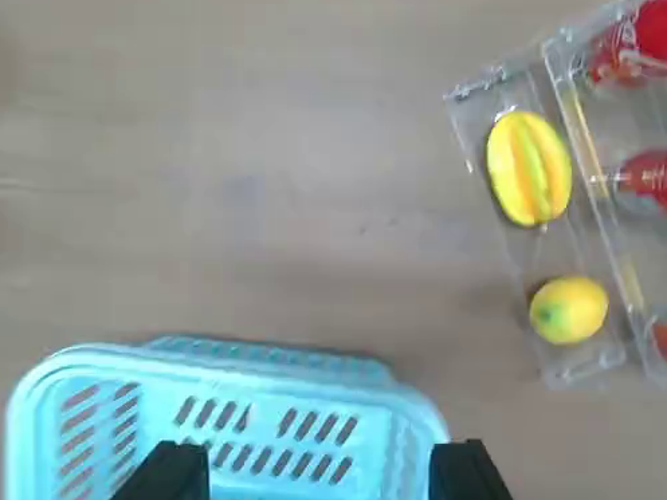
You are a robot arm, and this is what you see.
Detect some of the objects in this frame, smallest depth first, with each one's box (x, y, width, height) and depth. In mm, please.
- yellow lemon: [487, 111, 85, 116], 450 mm
- yellow lemon: [529, 276, 80, 69], 464 mm

